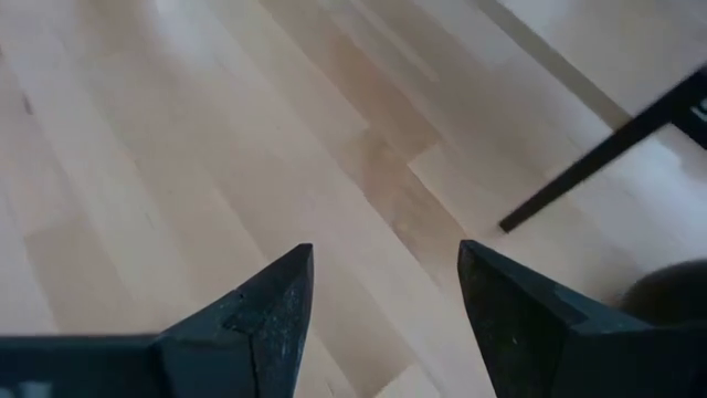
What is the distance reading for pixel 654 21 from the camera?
39.3 cm

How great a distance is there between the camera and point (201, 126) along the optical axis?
0.319 meters

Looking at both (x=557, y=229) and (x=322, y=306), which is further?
(x=557, y=229)

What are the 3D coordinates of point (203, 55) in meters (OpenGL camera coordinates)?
(-0.147, 0.142, -0.351)

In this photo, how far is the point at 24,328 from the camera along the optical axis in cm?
24.8

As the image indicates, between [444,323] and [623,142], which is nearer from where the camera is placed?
[623,142]

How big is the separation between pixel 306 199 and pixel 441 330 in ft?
0.473

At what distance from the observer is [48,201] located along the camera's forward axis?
28.4 centimetres

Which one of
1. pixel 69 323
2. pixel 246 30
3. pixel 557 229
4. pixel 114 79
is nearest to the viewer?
pixel 69 323

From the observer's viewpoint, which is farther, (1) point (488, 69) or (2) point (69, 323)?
(1) point (488, 69)

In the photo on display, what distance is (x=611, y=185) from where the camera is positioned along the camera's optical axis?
0.313m

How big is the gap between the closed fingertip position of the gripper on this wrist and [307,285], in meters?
0.028

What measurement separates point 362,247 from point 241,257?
0.308 feet

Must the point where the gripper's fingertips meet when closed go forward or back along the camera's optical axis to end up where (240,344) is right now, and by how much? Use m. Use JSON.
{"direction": "back", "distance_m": 0.056}

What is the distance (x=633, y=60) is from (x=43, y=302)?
57.1cm

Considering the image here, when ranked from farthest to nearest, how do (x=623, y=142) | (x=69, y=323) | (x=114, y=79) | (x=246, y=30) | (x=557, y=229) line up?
(x=246, y=30) > (x=114, y=79) > (x=557, y=229) > (x=69, y=323) > (x=623, y=142)

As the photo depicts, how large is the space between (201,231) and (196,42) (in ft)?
0.659

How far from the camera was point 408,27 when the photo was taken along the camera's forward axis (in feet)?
1.238

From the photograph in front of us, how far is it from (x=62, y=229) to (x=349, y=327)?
23.4cm

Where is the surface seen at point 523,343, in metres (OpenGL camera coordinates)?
(0.035, -0.029, -0.073)

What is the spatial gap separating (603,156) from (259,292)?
190 millimetres

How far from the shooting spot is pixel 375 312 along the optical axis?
0.263 metres

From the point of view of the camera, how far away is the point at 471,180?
1.016 ft

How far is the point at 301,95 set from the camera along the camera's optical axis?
1.106 feet

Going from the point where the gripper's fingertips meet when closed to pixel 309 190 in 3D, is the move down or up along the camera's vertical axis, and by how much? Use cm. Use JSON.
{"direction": "up", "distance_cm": 2.6}

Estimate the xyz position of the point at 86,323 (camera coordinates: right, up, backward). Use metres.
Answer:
(-0.188, -0.087, -0.251)

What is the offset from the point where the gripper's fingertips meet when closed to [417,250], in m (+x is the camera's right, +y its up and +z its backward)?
(0.039, -0.021, -0.174)
